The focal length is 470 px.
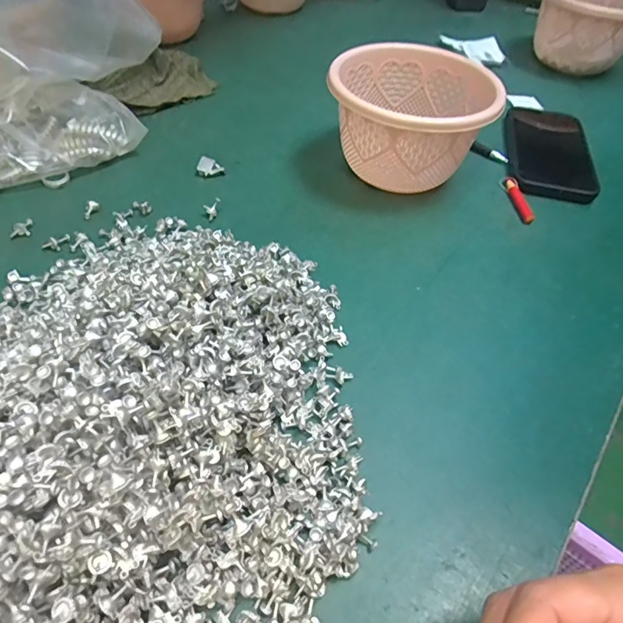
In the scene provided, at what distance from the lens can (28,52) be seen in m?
0.376

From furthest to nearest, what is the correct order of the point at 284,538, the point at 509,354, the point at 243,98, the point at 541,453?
the point at 243,98, the point at 509,354, the point at 541,453, the point at 284,538

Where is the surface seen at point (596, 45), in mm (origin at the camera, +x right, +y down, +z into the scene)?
(344, -320, 568)

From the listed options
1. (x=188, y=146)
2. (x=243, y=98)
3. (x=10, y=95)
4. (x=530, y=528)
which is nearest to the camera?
(x=530, y=528)

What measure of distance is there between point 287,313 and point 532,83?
1.698 feet

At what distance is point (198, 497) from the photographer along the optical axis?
0.211 m

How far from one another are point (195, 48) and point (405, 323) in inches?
19.17

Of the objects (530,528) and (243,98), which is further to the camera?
(243,98)

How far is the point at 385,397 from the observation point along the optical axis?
29.7 centimetres

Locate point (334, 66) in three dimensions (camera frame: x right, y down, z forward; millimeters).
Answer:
(19, -208, 399)

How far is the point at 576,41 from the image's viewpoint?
56.8cm

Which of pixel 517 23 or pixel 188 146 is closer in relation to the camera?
pixel 188 146

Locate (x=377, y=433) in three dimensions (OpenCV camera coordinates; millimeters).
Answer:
(39, 72, 279)

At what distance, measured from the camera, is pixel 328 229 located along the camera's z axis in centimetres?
39.8

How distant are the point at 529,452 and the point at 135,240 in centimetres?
30.8

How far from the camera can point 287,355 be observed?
0.942 feet

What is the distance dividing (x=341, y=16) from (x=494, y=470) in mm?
685

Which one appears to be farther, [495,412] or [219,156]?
[219,156]

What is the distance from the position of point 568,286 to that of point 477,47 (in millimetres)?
424

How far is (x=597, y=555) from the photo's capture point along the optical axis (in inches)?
11.10

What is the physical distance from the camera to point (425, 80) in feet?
1.472

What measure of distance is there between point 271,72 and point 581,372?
0.489m

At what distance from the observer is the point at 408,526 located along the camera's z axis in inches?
9.83
